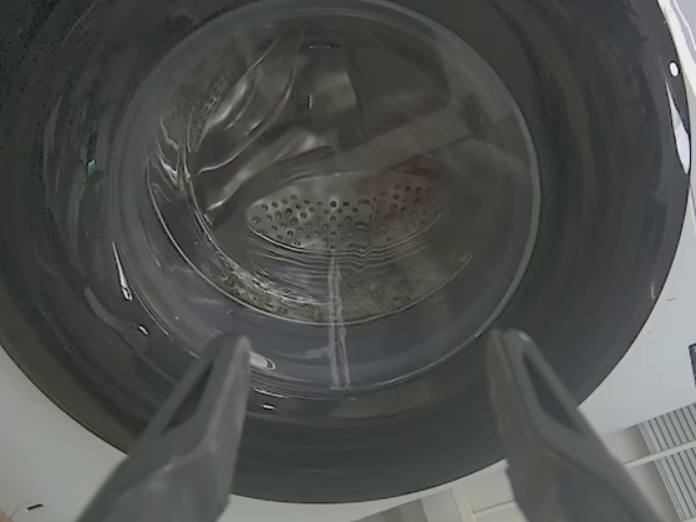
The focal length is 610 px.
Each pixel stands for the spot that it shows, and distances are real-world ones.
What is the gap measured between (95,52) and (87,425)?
278 mm

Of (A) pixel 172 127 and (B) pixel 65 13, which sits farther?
(A) pixel 172 127

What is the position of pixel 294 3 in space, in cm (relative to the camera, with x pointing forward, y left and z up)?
(38.0, 3.2, 15.2)

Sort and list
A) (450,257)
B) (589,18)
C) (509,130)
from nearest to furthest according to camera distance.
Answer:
(589,18), (509,130), (450,257)

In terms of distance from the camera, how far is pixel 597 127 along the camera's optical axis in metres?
0.384

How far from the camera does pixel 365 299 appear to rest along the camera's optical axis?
537 mm

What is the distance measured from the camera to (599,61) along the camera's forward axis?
36.1 centimetres

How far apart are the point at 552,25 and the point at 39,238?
0.351 m

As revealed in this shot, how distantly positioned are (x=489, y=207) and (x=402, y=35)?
0.453 feet

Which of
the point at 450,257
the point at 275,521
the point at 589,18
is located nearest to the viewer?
the point at 589,18

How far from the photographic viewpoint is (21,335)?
1.482 ft

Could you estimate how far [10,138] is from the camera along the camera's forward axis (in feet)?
1.277

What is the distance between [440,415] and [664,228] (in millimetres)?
222

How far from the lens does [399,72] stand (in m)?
0.433

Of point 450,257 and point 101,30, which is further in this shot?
point 450,257

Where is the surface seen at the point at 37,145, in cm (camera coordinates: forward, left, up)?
(39.5, 19.1, 7.1)

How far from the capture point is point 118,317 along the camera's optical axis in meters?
0.464

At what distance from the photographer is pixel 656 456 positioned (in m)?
1.690

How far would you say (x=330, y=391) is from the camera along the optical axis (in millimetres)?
517

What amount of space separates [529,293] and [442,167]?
11.5cm

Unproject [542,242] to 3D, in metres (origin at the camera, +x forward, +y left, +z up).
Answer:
(0.441, -0.140, 0.013)

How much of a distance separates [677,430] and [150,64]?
5.767 ft
